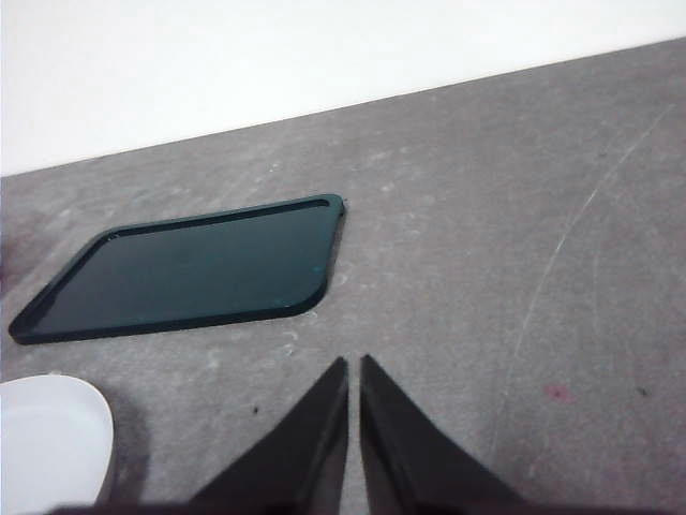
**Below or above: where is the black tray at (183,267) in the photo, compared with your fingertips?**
above

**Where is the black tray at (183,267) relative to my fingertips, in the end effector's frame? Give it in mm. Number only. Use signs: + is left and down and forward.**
[144, 87, 279]

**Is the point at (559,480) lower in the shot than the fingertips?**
yes

